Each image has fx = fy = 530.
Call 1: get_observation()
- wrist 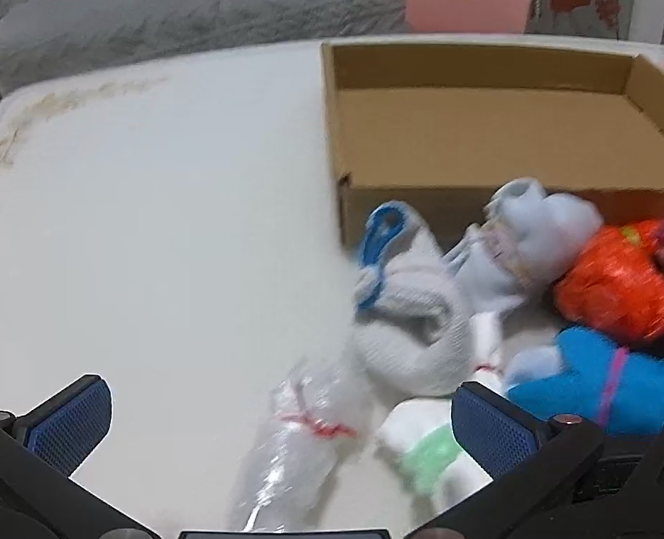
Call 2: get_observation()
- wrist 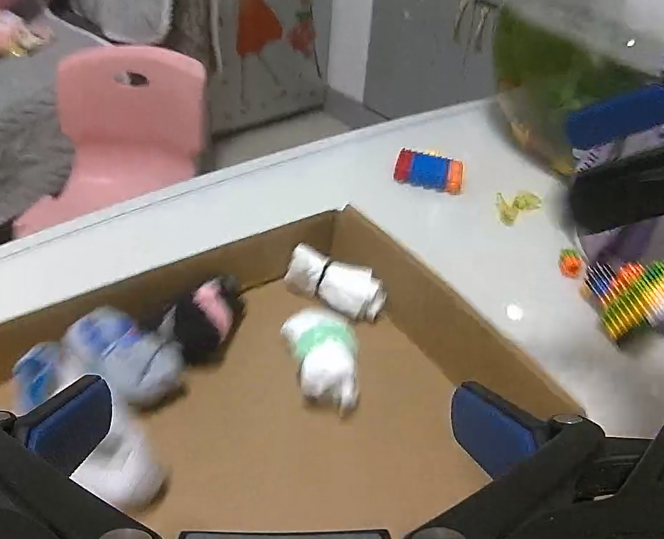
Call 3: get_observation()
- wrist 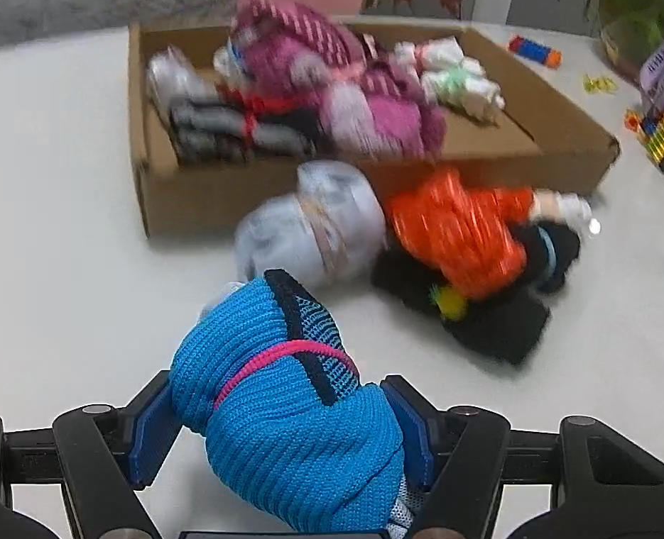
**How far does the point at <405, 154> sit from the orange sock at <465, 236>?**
Roughly 8.2 cm

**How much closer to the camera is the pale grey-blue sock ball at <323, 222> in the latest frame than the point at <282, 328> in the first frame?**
4.0 cm

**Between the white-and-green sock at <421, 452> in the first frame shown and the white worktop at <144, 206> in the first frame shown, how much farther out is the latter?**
Roughly 16.7 cm

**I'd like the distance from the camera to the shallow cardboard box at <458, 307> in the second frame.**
Roughly 31.3 cm

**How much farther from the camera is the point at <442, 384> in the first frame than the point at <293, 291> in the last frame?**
8.2 cm

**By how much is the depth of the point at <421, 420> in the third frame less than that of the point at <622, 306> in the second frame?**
23.9 cm

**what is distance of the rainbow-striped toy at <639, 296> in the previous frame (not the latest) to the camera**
Roughly 33.4 cm

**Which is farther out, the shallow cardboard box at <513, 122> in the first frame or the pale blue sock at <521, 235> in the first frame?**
The shallow cardboard box

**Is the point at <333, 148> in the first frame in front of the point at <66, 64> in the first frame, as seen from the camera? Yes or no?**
Yes

